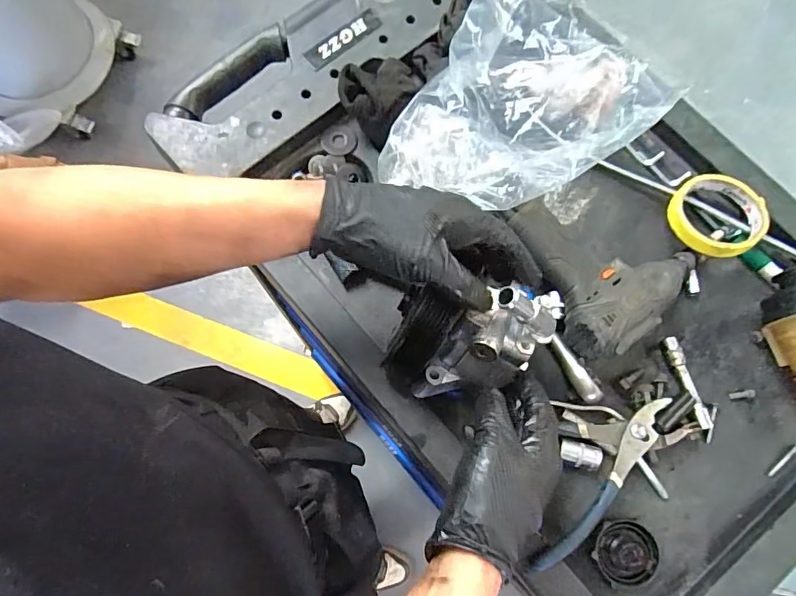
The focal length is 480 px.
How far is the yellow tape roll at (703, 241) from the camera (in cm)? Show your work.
Endpoints: (666, 216), (770, 216)
Physical span ≈ 10.5 cm
Apparent span = 770 - 666 = 104 px
Distance from the camera = focal length * physical span / apparent span = 480 * 10.5 / 104 = 48.5 cm
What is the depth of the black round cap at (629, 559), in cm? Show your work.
Endpoints: (590, 554), (659, 554)
Physical span ≈ 6.3 cm
Apparent span = 659 - 590 = 69 px
Distance from the camera = focal length * physical span / apparent span = 480 * 6.3 / 69 = 43.8 cm
